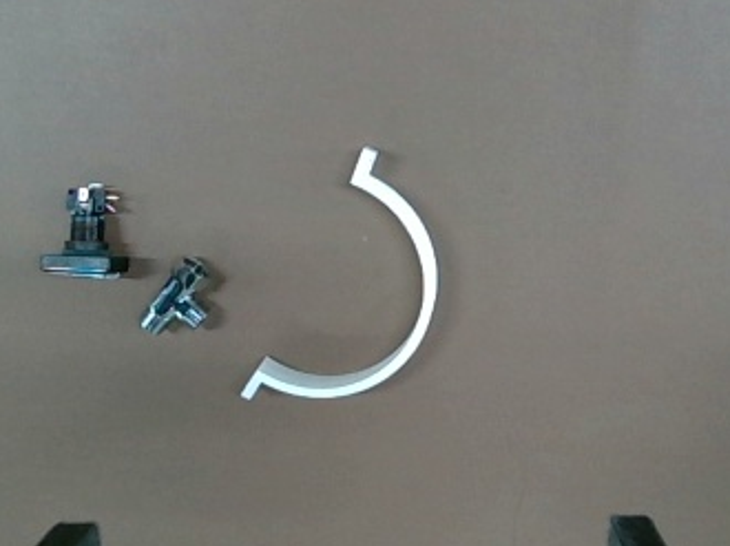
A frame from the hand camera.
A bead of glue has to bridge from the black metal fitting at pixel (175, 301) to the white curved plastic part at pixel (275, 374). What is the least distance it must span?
roughly 4.9 centimeters

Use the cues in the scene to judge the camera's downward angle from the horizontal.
roughly 76°

